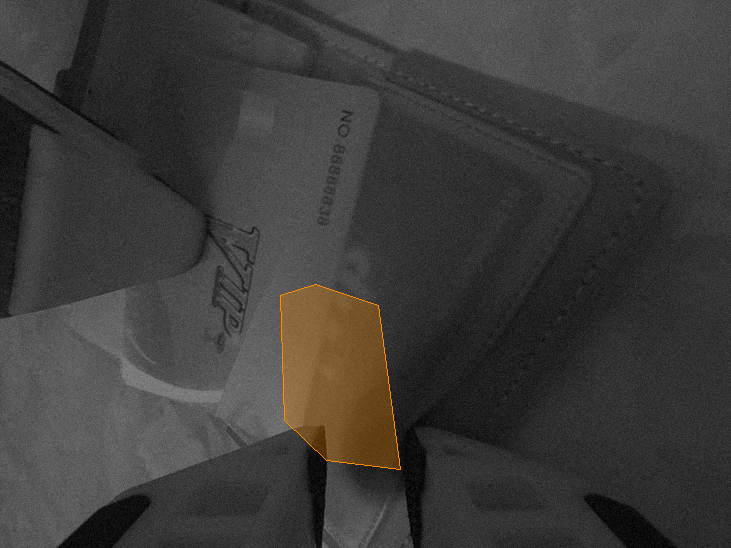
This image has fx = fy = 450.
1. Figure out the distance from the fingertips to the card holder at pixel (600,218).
62 millimetres
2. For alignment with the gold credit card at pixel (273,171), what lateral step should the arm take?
21 millimetres left
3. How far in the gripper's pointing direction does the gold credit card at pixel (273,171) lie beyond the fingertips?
32 millimetres
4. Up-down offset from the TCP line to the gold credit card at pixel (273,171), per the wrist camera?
50 millimetres up
